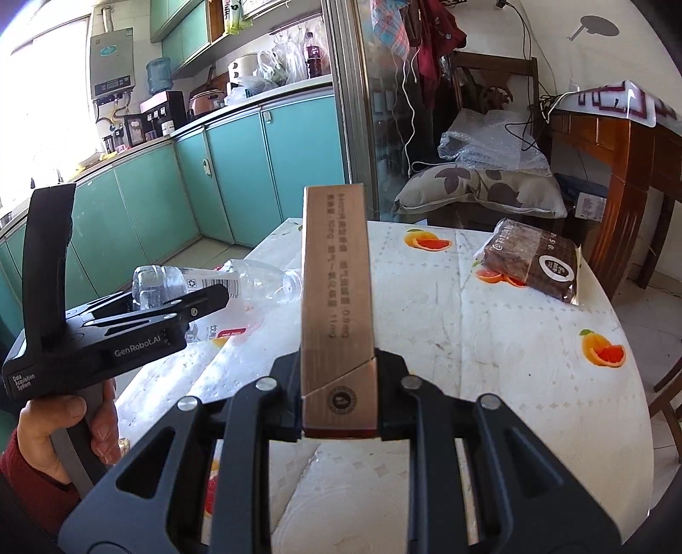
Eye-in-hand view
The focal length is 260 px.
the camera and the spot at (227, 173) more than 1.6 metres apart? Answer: no
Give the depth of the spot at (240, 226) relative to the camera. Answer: 1.288 metres
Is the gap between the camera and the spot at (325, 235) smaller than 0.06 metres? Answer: no
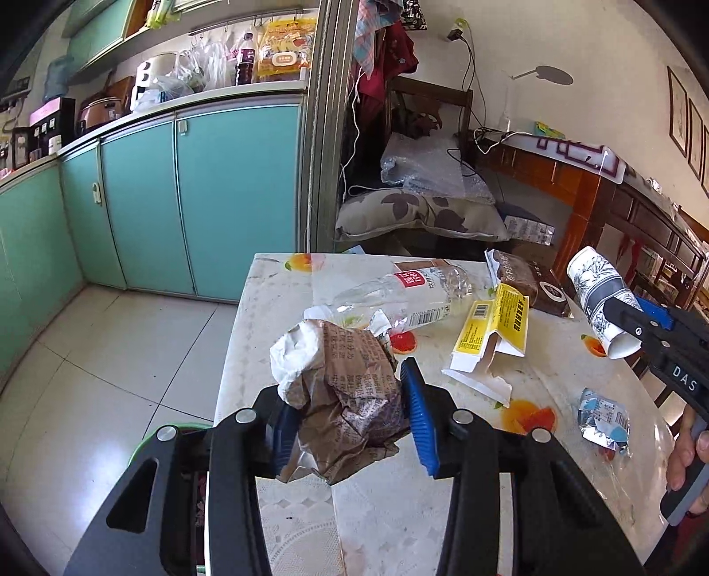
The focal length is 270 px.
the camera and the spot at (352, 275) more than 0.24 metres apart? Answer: yes
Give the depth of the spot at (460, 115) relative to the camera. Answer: 0.930 metres
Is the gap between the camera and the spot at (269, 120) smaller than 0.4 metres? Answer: no
